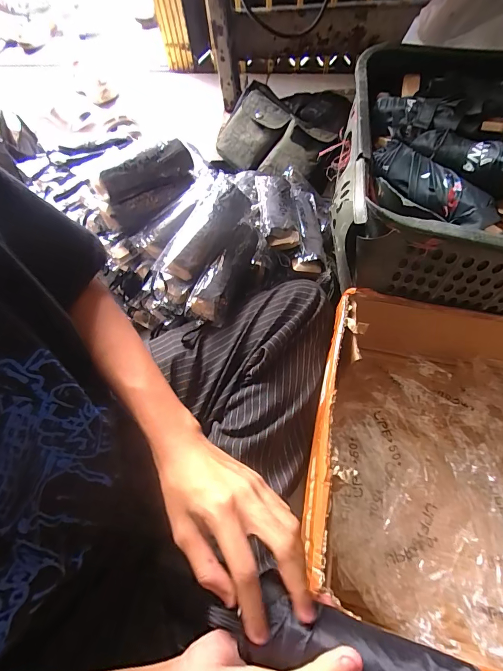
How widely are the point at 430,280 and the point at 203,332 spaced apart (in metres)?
0.325

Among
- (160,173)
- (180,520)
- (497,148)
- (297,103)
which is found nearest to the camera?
(180,520)

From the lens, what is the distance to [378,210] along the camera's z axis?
0.387 meters

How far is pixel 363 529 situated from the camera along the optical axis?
53.1 centimetres

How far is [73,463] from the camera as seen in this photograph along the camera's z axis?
30.8 cm

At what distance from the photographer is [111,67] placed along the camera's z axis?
132.2 centimetres

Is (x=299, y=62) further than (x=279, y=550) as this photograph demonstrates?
Yes

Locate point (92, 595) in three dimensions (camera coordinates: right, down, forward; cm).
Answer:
(-17.0, 27.3, 41.4)

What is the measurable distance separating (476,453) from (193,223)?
0.544 m

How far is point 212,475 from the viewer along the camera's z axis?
0.297 metres

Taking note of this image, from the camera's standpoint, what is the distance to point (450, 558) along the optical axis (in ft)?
1.706

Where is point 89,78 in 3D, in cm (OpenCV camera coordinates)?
(-49.3, -78.4, 101.0)

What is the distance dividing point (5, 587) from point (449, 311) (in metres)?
0.535

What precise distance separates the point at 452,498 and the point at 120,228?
65.9 cm

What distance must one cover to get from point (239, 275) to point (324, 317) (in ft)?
0.498

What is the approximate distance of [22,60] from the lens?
1.144 meters

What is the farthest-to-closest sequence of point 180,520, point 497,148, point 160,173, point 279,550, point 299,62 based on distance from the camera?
point 299,62 > point 160,173 > point 497,148 > point 180,520 > point 279,550

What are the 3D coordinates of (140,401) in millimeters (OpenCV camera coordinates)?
(-103, 59, 341)

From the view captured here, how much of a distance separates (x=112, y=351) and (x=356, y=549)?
424mm

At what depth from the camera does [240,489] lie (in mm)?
291

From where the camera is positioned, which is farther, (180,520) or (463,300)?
(463,300)

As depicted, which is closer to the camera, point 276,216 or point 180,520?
point 180,520

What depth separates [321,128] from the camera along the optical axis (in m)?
0.741
